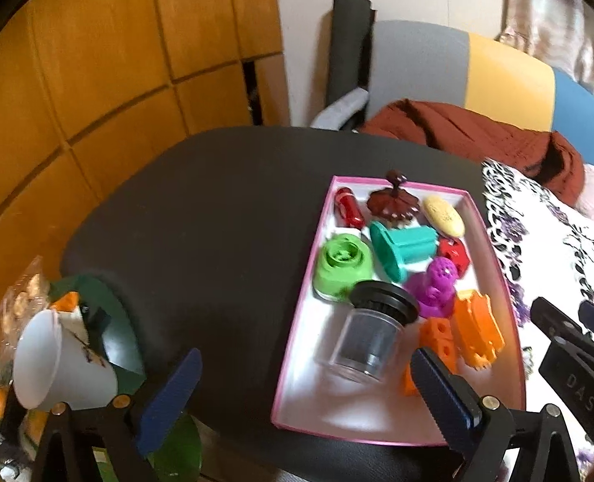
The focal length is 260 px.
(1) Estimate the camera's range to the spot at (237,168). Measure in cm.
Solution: Roughly 44.7 cm
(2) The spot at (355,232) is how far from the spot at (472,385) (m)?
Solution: Roughly 0.184 m
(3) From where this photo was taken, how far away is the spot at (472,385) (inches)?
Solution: Roughly 5.9 in
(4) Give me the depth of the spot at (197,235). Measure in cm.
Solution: Roughly 32.9 cm
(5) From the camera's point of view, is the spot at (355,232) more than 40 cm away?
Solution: No
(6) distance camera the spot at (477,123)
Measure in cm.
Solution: Roughly 61.8 cm
